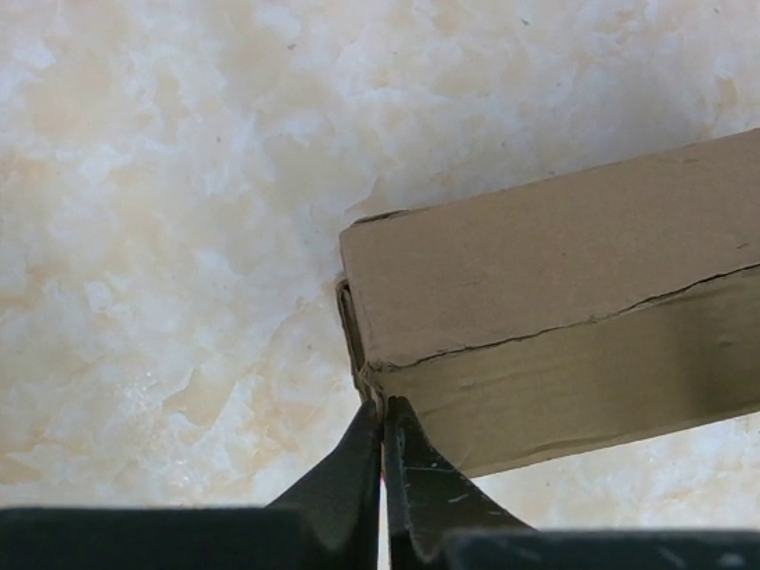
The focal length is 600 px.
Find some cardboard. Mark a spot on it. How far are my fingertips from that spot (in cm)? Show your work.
Where the fingertips would meet: pixel (387, 412), depth ≈ 14.9 cm
Cardboard: pixel (634, 299), depth ≈ 16.1 cm
Ahead = object depth - fingertip depth = 16.1 - 14.9 = 1.2 cm
Right of the fingertips ≈ 6.6 cm
Down from the fingertips ≈ -2.9 cm
Distance = √(ahead² + right² + down²) = √(1.2² + 6.6² + (-2.9)²) = 7.3 cm
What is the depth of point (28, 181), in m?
0.322
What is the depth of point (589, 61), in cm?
33.8
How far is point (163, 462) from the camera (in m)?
0.343
